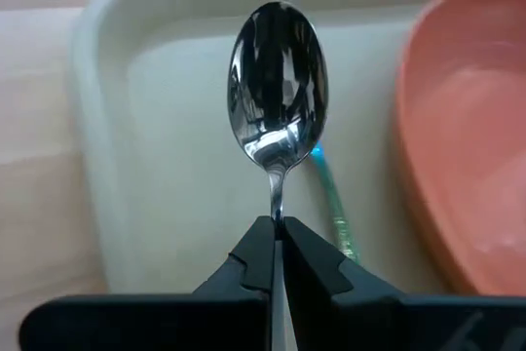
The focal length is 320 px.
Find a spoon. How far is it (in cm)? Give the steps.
Location: (277, 72)
Edges: (230, 118), (325, 118)
Apparent span = 325 - 230 = 95 px
Actual span ≈ 3.2 cm
Distance from the camera = focal length × actual span / apparent span = 320 × 3.2 / 95 = 10.8 cm
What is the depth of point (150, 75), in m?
0.156
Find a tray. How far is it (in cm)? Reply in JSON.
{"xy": [179, 190], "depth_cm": 14.1}
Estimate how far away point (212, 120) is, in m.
0.158
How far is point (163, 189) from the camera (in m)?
0.139
